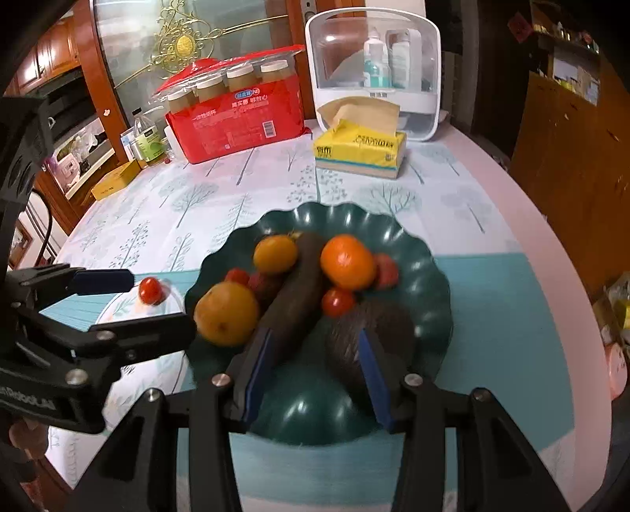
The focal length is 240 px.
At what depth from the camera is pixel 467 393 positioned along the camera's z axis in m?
0.149

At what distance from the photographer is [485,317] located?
186 millimetres

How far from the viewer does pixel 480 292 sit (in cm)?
20.3

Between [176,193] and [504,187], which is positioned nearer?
[504,187]

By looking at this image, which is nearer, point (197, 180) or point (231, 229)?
point (231, 229)

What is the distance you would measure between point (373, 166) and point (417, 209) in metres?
0.096

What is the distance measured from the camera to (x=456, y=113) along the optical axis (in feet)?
6.811

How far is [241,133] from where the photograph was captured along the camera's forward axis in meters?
0.433

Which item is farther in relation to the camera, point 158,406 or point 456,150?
point 456,150

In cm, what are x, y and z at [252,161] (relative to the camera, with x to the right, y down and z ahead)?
(-12.3, -21.2, 42.3)

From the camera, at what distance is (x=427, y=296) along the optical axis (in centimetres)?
18.9

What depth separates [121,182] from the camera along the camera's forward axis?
0.495 meters

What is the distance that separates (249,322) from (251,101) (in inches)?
16.84

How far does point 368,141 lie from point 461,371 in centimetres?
31.3

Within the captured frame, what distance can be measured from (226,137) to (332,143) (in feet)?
0.850

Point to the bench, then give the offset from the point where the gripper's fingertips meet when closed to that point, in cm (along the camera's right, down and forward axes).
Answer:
(512,220), offset (28.2, -10.9, 12.7)

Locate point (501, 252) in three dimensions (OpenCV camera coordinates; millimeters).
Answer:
(225, -23, 227)

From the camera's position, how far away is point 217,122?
394 millimetres
